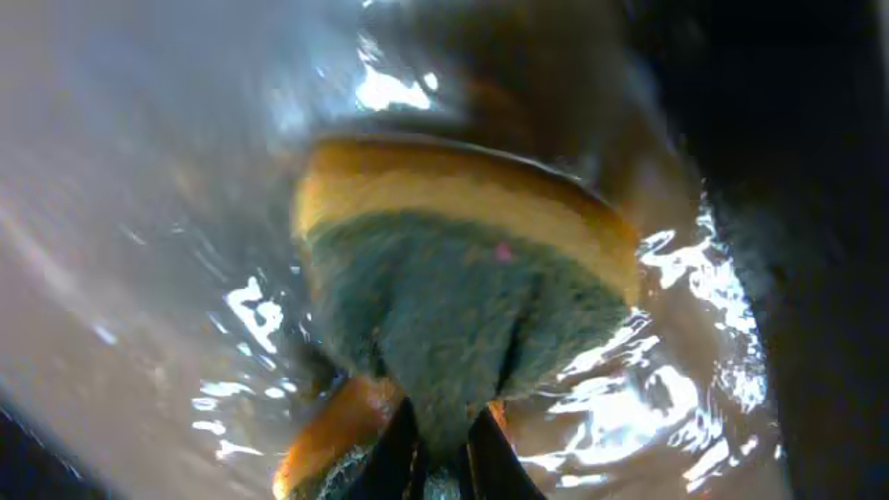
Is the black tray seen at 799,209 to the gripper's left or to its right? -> Right
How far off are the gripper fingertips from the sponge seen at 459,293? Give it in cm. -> 2.8 cm
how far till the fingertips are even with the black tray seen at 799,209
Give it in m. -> 0.006 m
